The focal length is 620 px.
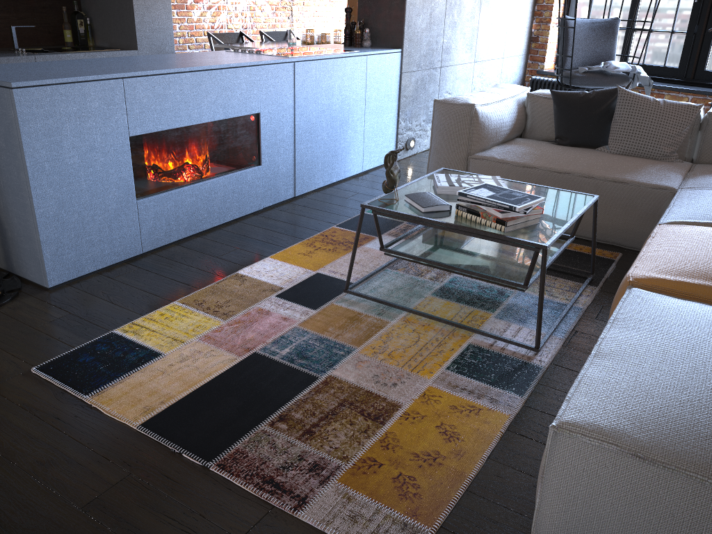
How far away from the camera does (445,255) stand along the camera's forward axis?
2570mm

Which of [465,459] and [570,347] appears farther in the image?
[570,347]

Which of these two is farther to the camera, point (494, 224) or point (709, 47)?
point (709, 47)

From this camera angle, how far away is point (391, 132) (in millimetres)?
4719

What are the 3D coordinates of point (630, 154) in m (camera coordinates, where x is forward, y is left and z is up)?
(3.51, -1.56, 0.66)

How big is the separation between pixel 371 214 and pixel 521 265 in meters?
1.30

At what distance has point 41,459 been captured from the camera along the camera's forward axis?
5.44 feet

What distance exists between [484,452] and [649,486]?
0.55 m

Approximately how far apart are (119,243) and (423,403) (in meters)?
1.66

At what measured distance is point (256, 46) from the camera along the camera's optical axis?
563 cm

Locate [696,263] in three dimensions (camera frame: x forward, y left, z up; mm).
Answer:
(2052, -1133, 26)

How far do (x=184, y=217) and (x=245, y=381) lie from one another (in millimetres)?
1376

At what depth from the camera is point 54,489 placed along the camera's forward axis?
156cm

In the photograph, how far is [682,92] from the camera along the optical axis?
5.76 meters

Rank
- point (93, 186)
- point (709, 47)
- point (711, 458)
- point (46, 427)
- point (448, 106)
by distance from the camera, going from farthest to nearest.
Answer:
point (709, 47) > point (448, 106) > point (93, 186) > point (46, 427) > point (711, 458)

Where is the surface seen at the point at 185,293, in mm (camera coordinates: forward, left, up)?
(2607, 722, -93)

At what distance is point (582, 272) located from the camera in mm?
2884

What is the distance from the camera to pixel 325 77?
3.84 meters

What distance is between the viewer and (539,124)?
3976 millimetres

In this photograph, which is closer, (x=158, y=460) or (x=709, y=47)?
(x=158, y=460)

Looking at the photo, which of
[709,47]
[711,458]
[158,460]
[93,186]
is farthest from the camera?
[709,47]

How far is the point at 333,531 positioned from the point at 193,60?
257 cm

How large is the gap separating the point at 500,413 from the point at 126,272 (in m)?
1.77
